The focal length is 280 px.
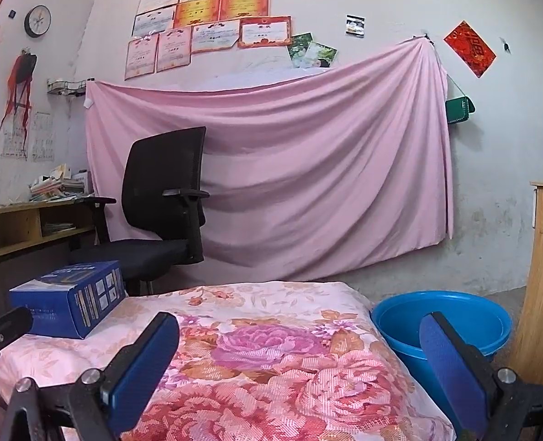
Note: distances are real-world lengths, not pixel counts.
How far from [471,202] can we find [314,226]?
0.946 m

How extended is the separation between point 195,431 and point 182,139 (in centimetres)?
119.9

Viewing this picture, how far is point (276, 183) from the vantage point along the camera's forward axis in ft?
4.172

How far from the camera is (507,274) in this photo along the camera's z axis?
4.356 feet

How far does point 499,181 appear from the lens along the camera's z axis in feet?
4.183

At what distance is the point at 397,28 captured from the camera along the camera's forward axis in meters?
1.218

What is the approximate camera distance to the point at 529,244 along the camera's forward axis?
1.297 metres

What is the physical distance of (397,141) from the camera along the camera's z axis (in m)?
1.225

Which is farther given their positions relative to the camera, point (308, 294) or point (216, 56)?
point (216, 56)

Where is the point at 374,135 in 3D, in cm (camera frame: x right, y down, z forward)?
(49.5, -42.0, 126.1)

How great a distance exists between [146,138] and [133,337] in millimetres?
1172

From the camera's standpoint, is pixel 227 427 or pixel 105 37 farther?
pixel 105 37

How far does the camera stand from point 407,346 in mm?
341

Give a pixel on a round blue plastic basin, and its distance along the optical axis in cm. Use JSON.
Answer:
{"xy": [473, 324], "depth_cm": 44.4}

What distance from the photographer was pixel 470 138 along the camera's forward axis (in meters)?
1.263

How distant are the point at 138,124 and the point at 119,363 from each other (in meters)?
1.462

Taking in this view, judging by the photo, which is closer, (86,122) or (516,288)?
(86,122)

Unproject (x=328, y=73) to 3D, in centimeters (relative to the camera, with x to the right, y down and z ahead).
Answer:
(26.3, -72.6, 122.6)
